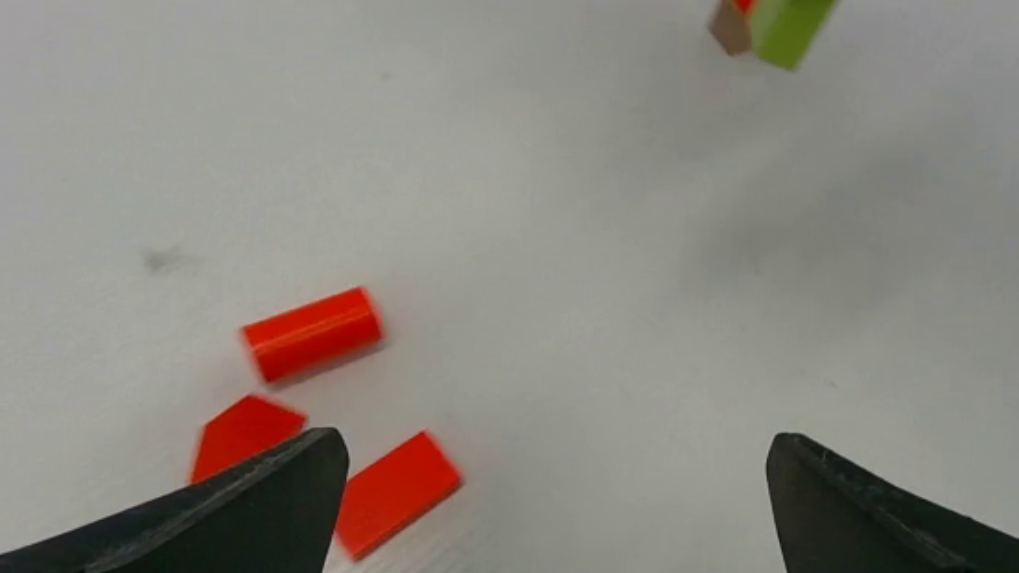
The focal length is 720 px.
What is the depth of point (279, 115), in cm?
33.9
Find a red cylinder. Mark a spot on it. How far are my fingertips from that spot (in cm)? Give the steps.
Where the fingertips would meet: at (555, 447), depth ≈ 14.9 cm
Red cylinder: at (297, 339), depth ≈ 27.8 cm
Ahead = object depth - fingertip depth = 27.8 - 14.9 = 12.9 cm
Right of the fingertips ≈ -10.5 cm
Down from the fingertips ≈ -2.7 cm
Distance = √(ahead² + right² + down²) = √(12.9² + (-10.5)² + (-2.7)²) = 16.9 cm
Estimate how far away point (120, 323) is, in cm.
28.4
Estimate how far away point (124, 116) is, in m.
0.319
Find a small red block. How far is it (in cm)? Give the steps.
Position in the image: (402, 483)
Opposite edges: (370, 466), (410, 522)
Apparent size = √((410 - 370)² + (522 - 466)²) = 69 px
Actual size ≈ 2.6 cm
Distance = focal length · actual size / apparent size = 720 · 2.6 / 69 = 27.1 cm
